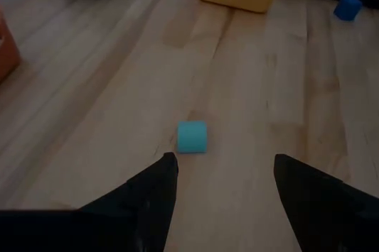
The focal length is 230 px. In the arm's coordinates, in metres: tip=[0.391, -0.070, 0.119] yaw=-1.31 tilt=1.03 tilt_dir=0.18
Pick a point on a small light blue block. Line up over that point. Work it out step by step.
Small light blue block: at (192, 135)
Spot straight below the gripper: (204, 231)
Gap right in the picture ≈ -0.016 m
Gap up in the picture ≈ 0.085 m
Picture right, in the arm's axes = (cos(yaw), sin(yaw)) = (cos(-1.31), sin(-1.31)) = (0.258, -0.966)
Picture up, in the arm's axes = (-sin(yaw), cos(yaw)) = (0.966, 0.258)
Move = gap right × picture right + gap up × picture up = -0.016 × (0.258, -0.966) + 0.085 × (0.966, 0.258) = (0.078, 0.037) m
Target = tip + move = (0.391, -0.070) + (0.078, 0.037) = (0.469, -0.033) m
Length of the move = √(0.078² + 0.037²) = 0.086 m
Lined up already (within 0.02 m)? 0.086 ≥ 0.02, so no
